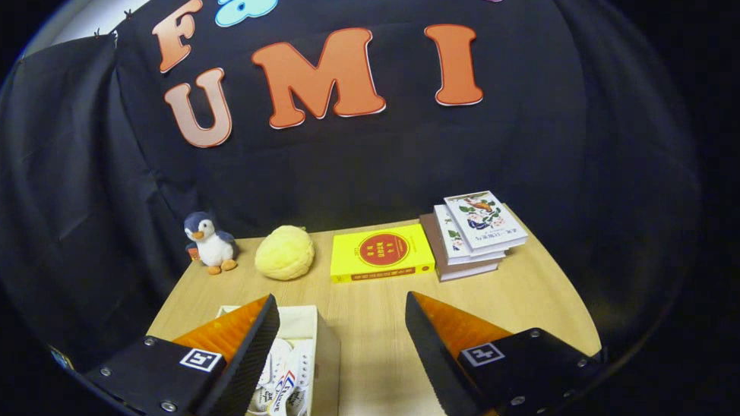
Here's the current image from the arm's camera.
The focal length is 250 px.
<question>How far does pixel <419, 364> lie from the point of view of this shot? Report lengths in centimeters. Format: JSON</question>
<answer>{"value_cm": 37}</answer>
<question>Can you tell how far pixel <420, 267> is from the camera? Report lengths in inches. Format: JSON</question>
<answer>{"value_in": 23}</answer>
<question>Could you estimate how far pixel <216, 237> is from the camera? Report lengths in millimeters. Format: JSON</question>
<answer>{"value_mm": 630}</answer>
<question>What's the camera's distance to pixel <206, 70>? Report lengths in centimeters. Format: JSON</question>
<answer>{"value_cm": 59}</answer>
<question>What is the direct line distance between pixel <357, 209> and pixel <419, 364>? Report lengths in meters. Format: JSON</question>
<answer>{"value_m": 0.61}</answer>
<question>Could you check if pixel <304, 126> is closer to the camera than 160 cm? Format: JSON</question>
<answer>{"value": true}</answer>
